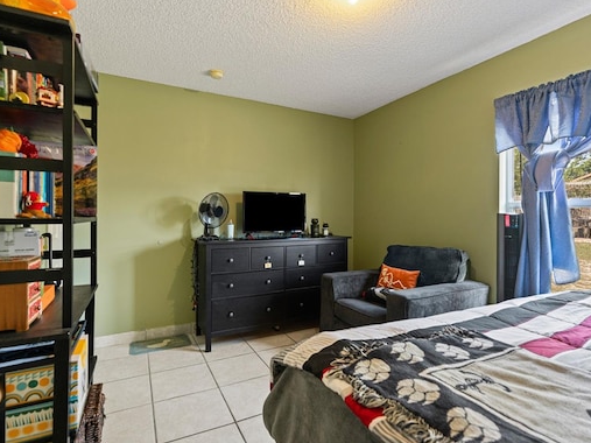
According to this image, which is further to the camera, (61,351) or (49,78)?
(49,78)

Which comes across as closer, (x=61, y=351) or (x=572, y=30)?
(x=61, y=351)

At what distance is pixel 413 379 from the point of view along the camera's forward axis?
0.89 meters

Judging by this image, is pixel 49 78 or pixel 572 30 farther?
pixel 572 30

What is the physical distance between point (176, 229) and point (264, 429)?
6.63 ft

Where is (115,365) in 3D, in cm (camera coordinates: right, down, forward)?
(-143, 114, 244)

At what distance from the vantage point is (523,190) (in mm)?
2221

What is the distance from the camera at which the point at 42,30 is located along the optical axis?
103cm

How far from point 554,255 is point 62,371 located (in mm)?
2781

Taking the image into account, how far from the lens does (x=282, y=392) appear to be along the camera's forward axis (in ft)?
3.90

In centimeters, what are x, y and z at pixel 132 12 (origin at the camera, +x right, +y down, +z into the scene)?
(-101, -130, 193)

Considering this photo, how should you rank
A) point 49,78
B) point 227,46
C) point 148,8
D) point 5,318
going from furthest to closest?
point 227,46
point 148,8
point 49,78
point 5,318

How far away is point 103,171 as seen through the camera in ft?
9.12

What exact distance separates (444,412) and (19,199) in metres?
1.55

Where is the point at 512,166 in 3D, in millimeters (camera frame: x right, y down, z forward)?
(1717, -438, 2456)

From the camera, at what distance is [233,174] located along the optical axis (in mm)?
3321

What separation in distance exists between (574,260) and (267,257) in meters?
2.31

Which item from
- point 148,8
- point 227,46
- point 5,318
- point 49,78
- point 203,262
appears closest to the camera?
point 5,318

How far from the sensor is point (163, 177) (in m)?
3.02

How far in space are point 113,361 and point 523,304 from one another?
2923mm

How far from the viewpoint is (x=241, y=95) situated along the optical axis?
325 centimetres

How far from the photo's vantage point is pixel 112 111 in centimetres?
280

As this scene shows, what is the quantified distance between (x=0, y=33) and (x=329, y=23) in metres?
1.69
